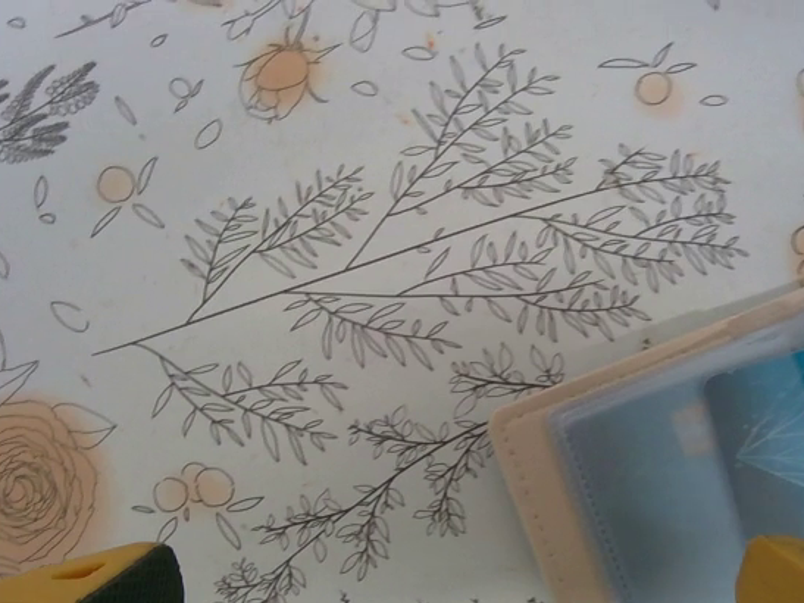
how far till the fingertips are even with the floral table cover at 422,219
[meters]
About 0.069 meters along the axis.
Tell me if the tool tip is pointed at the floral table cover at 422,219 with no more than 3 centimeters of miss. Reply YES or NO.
NO
